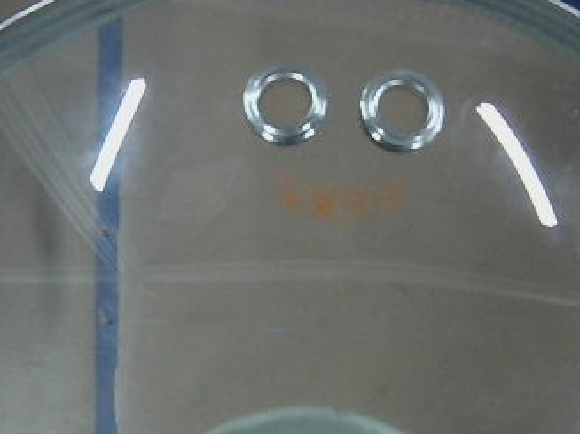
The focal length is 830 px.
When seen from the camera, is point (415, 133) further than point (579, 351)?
No

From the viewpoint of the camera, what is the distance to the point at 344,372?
13.87 inches

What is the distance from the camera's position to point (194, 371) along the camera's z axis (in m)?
0.354

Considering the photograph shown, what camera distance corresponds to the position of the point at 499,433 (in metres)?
0.371

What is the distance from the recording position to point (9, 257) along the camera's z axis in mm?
307

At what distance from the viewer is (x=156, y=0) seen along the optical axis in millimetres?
176

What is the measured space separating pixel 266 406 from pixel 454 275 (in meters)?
0.101

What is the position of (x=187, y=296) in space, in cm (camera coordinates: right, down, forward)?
(-4.3, 3.3, 34.2)

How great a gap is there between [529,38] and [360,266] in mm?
163

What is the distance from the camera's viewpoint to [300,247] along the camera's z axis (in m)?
0.333

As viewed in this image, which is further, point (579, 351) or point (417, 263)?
point (579, 351)

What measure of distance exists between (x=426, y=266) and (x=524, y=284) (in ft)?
0.138

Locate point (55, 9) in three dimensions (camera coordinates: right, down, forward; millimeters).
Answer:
(-48, -43, 171)

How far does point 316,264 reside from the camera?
0.336 m

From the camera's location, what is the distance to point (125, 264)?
32.7 cm

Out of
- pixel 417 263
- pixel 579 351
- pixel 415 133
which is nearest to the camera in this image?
pixel 415 133

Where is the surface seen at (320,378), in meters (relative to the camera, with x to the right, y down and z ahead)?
(0.013, 0.070, 0.355)

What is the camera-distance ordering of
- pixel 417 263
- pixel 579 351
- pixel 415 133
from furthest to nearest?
1. pixel 579 351
2. pixel 417 263
3. pixel 415 133

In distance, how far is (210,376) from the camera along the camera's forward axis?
1.167 ft

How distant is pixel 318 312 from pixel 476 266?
0.218ft

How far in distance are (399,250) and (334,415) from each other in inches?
7.32

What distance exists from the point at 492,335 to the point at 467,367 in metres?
0.017
